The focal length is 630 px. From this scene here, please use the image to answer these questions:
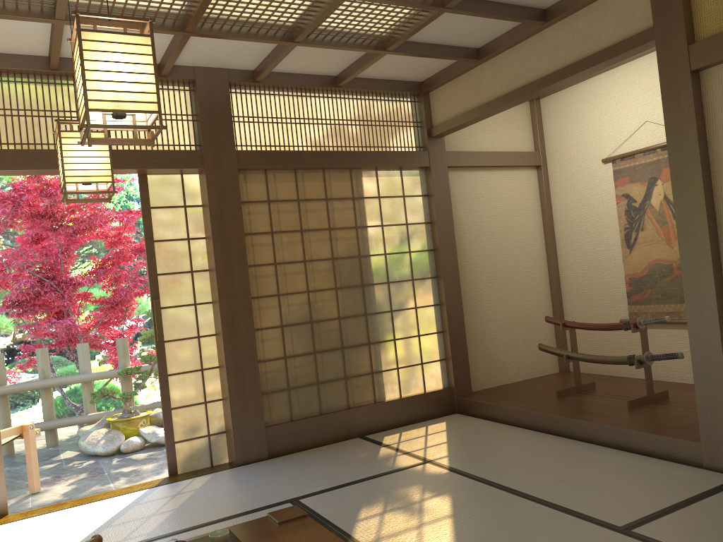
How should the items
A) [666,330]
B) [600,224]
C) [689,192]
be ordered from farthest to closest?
[600,224], [666,330], [689,192]

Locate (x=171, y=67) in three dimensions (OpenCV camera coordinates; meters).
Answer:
(-1.34, -1.43, 4.41)

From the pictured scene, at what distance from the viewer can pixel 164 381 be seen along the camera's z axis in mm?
4612

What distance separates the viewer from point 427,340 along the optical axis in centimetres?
561

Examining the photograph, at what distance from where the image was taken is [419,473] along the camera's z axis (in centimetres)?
400

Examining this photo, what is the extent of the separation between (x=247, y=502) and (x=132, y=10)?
301 cm

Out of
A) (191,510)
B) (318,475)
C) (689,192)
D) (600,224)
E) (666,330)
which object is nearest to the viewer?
(689,192)

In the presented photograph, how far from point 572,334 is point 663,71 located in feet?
7.79

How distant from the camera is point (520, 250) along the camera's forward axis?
6173 mm

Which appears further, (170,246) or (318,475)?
(170,246)

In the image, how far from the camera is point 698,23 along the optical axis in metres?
3.45

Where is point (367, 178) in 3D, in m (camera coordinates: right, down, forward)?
(0.05, -0.80, 5.42)

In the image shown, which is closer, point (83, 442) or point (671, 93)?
point (671, 93)

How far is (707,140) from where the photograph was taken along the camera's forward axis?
11.4ft

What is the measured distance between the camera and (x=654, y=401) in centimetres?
466

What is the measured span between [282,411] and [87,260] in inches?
260

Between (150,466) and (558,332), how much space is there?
4.03 m

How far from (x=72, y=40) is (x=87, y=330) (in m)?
6.33

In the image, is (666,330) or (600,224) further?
(600,224)

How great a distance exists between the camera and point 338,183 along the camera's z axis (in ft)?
17.4

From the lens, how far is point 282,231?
5.01m

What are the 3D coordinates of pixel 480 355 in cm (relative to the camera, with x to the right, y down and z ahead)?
(111, 79, 586)

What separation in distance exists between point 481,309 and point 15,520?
4.04 metres
